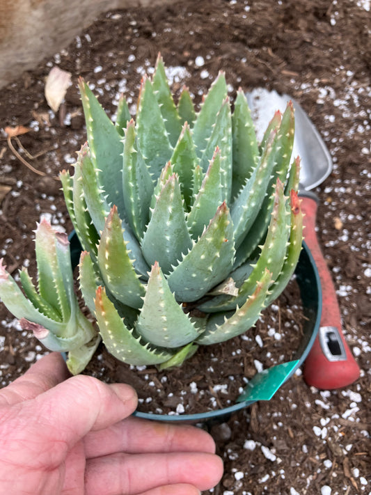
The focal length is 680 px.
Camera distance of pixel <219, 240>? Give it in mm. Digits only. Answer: 345
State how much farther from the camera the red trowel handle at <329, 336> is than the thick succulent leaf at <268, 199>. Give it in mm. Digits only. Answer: 82
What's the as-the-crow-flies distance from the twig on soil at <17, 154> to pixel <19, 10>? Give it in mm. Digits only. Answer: 110
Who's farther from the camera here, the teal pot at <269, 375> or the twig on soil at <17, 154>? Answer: twig on soil
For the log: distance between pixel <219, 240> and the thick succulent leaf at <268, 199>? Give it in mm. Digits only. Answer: 62
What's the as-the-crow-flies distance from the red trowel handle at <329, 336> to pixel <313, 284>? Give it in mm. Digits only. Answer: 48
